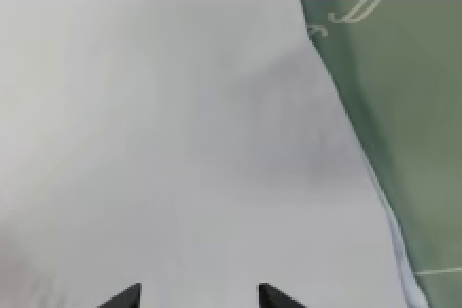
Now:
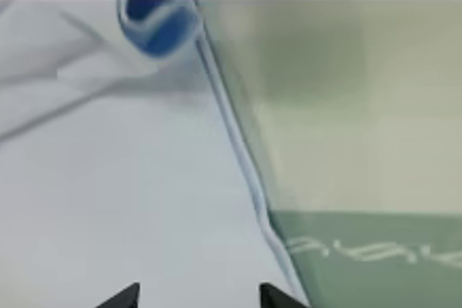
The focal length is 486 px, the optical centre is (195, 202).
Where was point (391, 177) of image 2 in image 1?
out of view
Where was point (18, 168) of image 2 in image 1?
[99, 72]
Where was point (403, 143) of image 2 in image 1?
out of view
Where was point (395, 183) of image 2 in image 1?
out of view
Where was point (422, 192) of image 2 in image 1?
out of view
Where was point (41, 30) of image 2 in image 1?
out of view
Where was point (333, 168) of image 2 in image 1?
out of view
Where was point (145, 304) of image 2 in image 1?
[216, 191]
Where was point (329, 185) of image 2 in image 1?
out of view
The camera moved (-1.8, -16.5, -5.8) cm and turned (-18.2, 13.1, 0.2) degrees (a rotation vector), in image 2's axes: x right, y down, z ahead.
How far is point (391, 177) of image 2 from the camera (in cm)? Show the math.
Same point in image 1: out of view, so can't triangulate
Estimated depth ~ 19.9 cm
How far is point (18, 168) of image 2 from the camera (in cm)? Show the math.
Same point in image 1: (99, 72)
Lens distortion: small
Corrected for the turn = (99, 72) rotated by (18.2, -13.1, -0.2) degrees = (-53, -137)
Disparity in y = -137 - 168 = -305 px
Pixels from centre = -137 - 202 = -339 px
Depth = (focal length * move down - pixels from centre * move ahead) / disparity = (486 * (-16.5) - (-339) * (-5.8)) / (-305) = (-8019 - 1966.2) / (-305) = -9985.2 / (-305) = 32.7 cm
